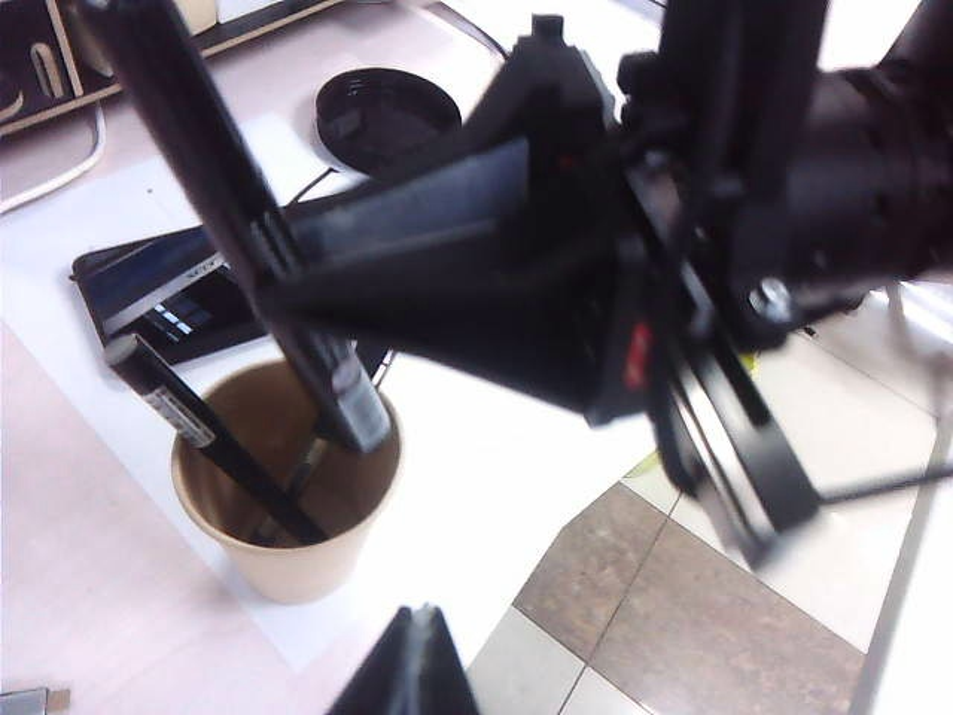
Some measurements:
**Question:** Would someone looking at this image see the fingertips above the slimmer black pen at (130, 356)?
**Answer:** No.

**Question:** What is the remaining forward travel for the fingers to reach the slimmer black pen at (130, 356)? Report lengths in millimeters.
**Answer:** 108 mm.

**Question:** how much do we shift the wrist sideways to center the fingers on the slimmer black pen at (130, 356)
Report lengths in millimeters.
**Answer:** That's 96 mm left.

